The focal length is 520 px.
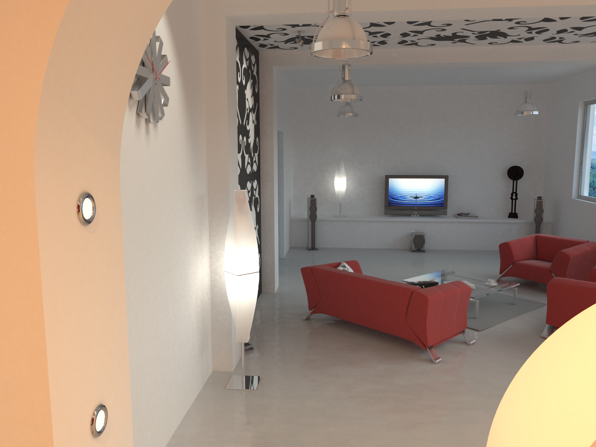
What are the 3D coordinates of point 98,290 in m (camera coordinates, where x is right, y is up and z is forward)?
(-0.65, -0.22, 1.68)

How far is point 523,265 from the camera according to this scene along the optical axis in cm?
791

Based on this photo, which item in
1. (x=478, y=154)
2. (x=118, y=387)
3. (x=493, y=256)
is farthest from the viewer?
(x=478, y=154)

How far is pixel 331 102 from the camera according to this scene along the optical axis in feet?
37.7

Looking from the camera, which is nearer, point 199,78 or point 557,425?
point 557,425

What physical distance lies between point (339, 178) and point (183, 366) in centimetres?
771

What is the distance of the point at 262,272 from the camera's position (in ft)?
25.4

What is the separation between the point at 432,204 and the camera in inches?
446

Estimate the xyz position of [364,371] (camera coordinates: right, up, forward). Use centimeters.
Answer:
(64, -143, 501)

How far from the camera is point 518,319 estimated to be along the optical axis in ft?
21.4

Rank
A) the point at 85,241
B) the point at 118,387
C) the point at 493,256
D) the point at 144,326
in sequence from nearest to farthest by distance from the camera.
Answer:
1. the point at 85,241
2. the point at 118,387
3. the point at 144,326
4. the point at 493,256

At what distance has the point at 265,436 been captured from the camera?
12.7 ft

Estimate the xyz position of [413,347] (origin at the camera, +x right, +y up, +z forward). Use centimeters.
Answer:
(126, -134, 561)

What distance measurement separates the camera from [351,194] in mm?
11723

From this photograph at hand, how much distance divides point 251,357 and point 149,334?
211cm

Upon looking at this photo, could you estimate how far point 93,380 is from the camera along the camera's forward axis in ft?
5.45

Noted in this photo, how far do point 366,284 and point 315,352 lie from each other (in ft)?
2.97

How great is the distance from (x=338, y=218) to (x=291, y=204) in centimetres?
112

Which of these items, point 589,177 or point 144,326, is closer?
point 144,326

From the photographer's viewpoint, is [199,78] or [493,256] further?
[493,256]

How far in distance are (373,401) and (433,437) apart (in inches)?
26.3

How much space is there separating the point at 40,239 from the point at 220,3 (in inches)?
147

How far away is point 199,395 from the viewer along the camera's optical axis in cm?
452
